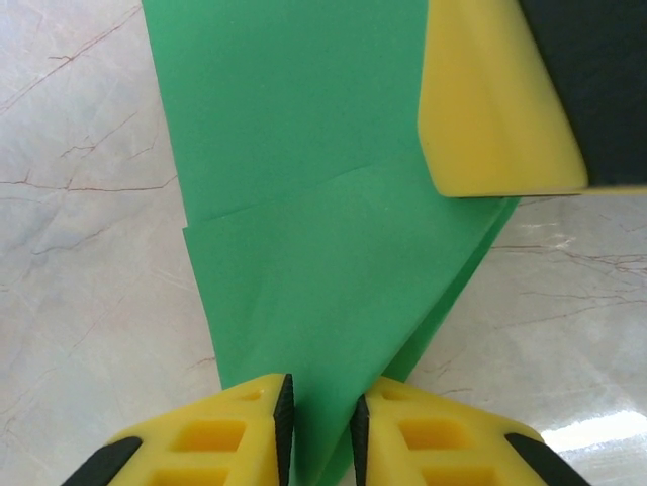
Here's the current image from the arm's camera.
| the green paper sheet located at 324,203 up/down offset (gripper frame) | 0.04 meters up |
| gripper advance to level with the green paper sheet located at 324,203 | 0.03 meters |
